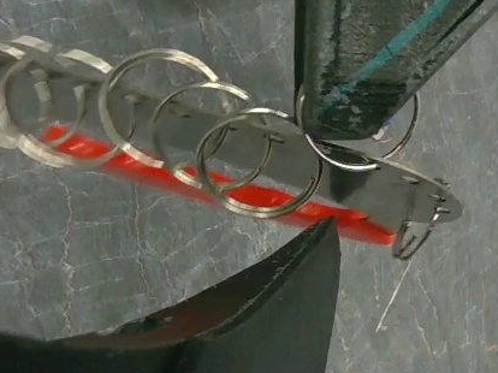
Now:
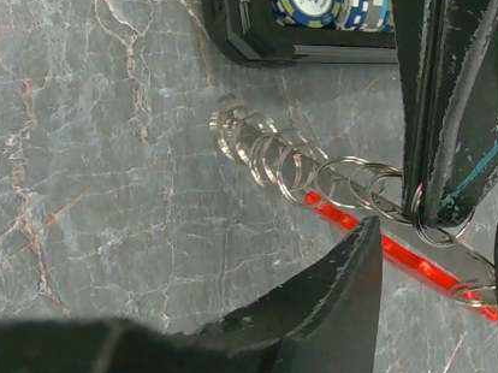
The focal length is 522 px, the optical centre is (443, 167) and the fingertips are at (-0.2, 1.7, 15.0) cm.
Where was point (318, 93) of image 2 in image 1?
[234, 0]
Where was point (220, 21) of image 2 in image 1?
out of view
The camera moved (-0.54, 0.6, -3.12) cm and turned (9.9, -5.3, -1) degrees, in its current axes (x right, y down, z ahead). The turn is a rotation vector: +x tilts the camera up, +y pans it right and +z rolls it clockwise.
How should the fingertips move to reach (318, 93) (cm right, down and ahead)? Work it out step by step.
Match in image 1: (234, 0)
Lens distortion: small
Corrected for the turn = (234, 0) rotated by (-9.9, 5.3, 1) degrees = (297, 96)
Disparity in x = 297 - 318 = -21 px
Pixels from centre = 297 - 443 = -146 px
Depth = (focal length * move right - pixels from centre * move ahead) / disparity = (522 * (-0.54) - (-146) * (-3.12)) / (-21) = (-281.88 - 455.52) / (-21) = -737.4 / (-21) = 35.1 cm
Right of the camera = (x - centre x) * depth / focal length = (318 - 443) * 35.1 / 522 = -8.4 cm
Down from the camera = (y - centre y) * depth / focal length = (93 - 167) * 35.1 / 522 = -5.0 cm
Offset = (right, down, depth) - fingertips = (-8.4, -5.0, 35.1) - (-0.2, 1.7, 15.0) = (-8.2, -6.7, 20.1) cm
If I closed now, would that point be between the fingertips? no
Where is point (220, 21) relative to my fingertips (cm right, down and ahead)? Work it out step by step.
Match in image 1: out of view, so can't triangulate
Estimated depth ~ 26.7 cm
Right of the camera ~ -11.5 cm
Down from the camera ~ -7.6 cm
Offset = (right, down, depth) - fingertips = (-11.5, -7.6, 26.7) - (-0.2, 1.7, 15.0) = (-11.3, -9.3, 11.7) cm
If I closed now, would that point be between the fingertips? no
